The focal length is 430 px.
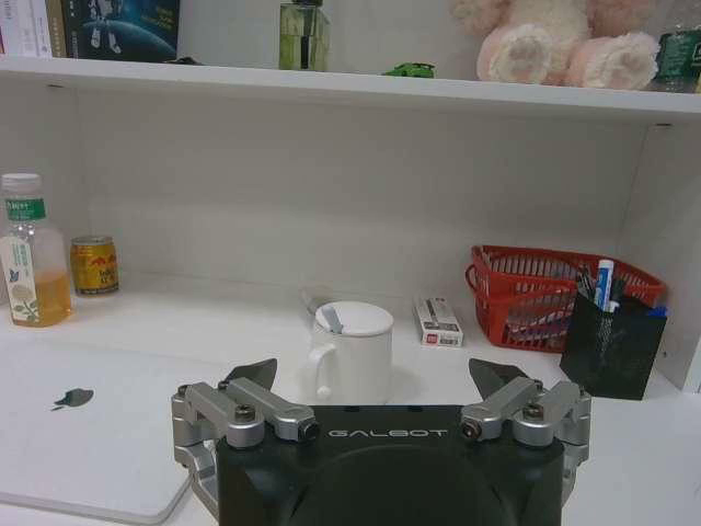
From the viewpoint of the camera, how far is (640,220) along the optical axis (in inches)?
26.44

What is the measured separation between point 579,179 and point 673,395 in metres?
0.352

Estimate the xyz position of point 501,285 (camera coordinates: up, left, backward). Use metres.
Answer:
(-0.022, -0.202, -0.591)

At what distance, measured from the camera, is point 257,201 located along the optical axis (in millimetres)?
774

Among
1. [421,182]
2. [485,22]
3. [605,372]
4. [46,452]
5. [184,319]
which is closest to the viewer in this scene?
[46,452]

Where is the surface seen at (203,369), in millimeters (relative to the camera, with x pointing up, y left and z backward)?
(-115, 172, -492)

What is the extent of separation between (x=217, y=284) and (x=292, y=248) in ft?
0.515

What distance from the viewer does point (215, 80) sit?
494 millimetres

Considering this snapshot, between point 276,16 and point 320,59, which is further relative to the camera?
point 276,16

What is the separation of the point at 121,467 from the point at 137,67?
0.428m

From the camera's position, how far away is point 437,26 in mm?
666

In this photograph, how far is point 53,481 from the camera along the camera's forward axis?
13.04 inches

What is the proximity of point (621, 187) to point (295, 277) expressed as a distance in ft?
1.899

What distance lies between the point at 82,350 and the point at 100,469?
0.218m

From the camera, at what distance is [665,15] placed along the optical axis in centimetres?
59.1

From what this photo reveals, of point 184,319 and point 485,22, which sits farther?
point 184,319

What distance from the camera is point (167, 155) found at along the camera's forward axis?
767mm

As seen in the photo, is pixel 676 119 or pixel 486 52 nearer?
pixel 486 52

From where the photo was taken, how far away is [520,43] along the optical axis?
46.0cm

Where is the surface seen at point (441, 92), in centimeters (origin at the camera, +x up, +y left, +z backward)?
(19.4, -9.7, -47.1)

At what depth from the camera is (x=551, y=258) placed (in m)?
0.735

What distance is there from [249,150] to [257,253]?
18.5cm

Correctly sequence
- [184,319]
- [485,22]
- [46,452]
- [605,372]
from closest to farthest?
[46,452], [605,372], [485,22], [184,319]
